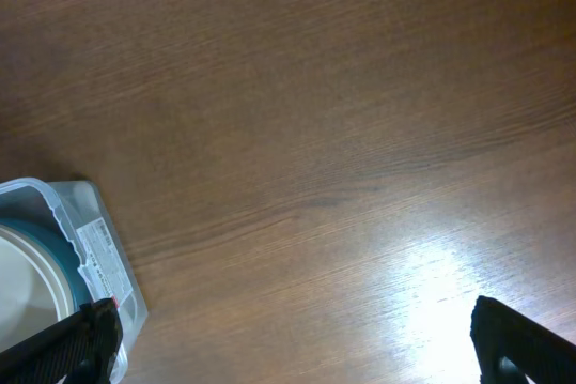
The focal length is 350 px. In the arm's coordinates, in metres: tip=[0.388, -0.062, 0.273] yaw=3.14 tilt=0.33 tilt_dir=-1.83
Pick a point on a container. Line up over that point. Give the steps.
Container: pixel (61, 206)
Where the gripper would land: (267, 194)
Offset right in the image ≈ -0.165 m
Offset up in the image ≈ 0.003 m
Image right, in the arm's axes = (cos(yaw), sin(yaw)) = (cos(3.14), sin(3.14)) = (-1.000, 0.002)
Image up, in the arm's axes = (-sin(yaw), cos(yaw)) = (-0.002, -1.000)
Move = offset right × image right + offset up × image up = -0.165 × (-1.000, 0.002) + 0.003 × (-0.002, -1.000) = (0.165, -0.003) m
Target = tip + move = (0.388, -0.062) + (0.165, -0.003) = (0.553, -0.065) m
Length of the move = √(0.165² + (-0.003)²) = 0.165 m
Lined up to begin with (within 0.02 m)? 0.165 ≥ 0.02, so no
